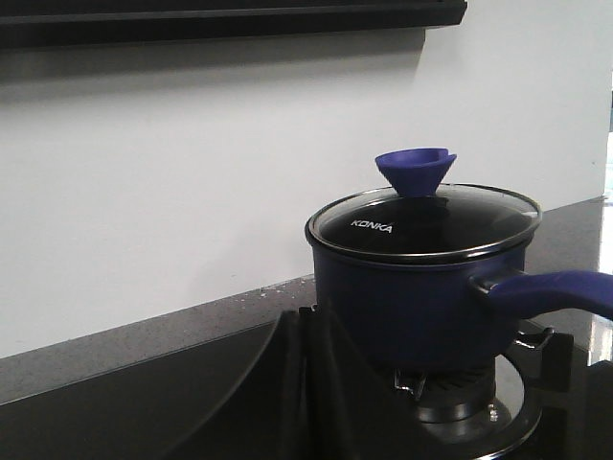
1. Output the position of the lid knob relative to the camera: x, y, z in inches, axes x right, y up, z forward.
(2.9, 1.1, 13.0)
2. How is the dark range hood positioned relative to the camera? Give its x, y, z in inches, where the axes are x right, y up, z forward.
(-9.1, 6.2, 15.7)
